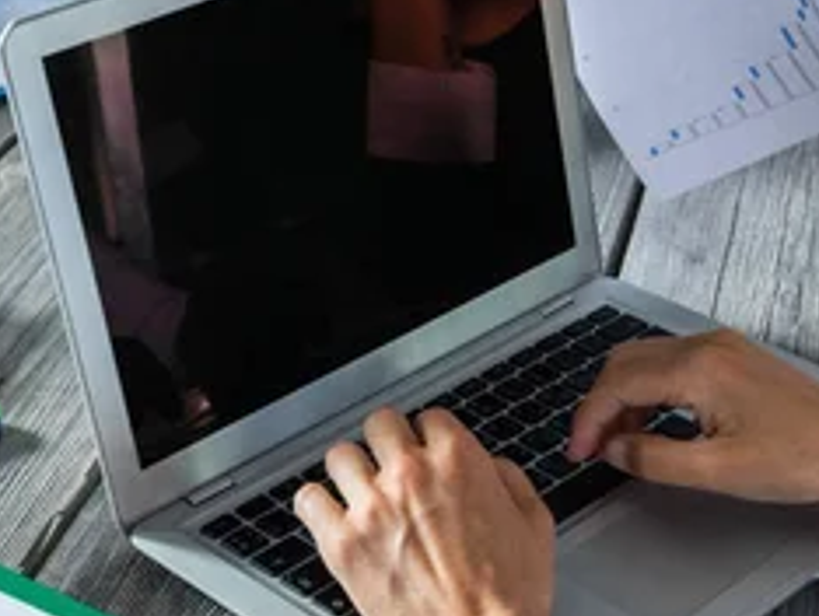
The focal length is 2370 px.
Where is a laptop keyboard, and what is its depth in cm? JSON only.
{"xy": [505, 432], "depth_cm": 108.5}
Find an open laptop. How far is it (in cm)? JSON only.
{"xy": [369, 274], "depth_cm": 108.7}
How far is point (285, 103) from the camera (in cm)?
104.6
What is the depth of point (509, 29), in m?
1.118
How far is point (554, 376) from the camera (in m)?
1.120
